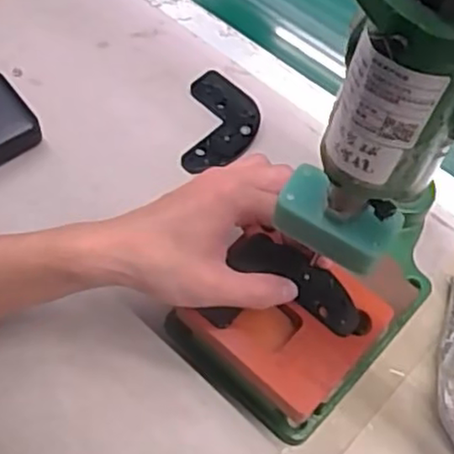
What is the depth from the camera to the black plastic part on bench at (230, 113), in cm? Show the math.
Opposite edges: (212, 70), (212, 167)
True size parallel to the image plane ~ 7.9 cm
Size in the image = 167 - 70 = 97 px
Focal length ~ 660 px
Depth = focal length * true size / size in the image = 660 * 7.9 / 97 = 53.8 cm
